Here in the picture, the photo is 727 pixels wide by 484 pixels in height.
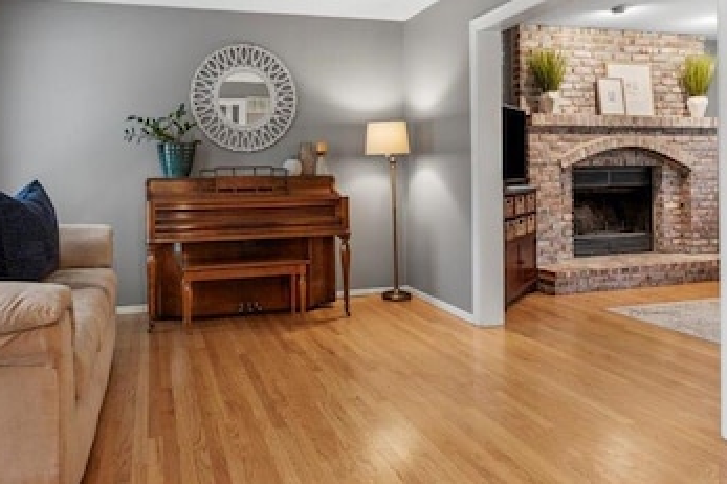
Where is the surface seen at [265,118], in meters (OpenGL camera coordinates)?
(-0.81, 1.01, -4.62)

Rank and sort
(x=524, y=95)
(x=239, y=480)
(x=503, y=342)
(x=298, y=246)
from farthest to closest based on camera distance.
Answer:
(x=524, y=95) > (x=298, y=246) > (x=503, y=342) > (x=239, y=480)

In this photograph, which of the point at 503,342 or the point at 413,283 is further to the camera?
the point at 413,283

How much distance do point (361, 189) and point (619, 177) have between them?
2.81 metres

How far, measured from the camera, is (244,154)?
461cm

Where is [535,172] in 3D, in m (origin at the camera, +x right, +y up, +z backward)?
(1.56, 0.66, -5.56)

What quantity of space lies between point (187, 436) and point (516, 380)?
1.68 m

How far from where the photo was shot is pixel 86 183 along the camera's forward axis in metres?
4.25

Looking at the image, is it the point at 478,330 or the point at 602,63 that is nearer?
the point at 478,330

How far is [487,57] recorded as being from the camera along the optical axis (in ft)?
13.1

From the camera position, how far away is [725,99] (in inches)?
94.4

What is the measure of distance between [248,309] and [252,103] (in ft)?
5.34

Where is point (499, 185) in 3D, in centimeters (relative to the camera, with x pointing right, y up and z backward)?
(92, 41, -413)

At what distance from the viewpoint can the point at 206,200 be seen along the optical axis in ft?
13.2

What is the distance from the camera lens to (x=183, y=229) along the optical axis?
3914mm

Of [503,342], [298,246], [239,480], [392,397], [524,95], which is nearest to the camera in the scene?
[239,480]

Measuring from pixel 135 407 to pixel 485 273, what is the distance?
8.10ft

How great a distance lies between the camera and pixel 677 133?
6.08 m

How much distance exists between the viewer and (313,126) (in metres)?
4.80

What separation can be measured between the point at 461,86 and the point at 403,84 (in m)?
0.97

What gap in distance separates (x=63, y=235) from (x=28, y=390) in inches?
79.4

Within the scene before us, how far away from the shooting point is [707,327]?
13.8 feet
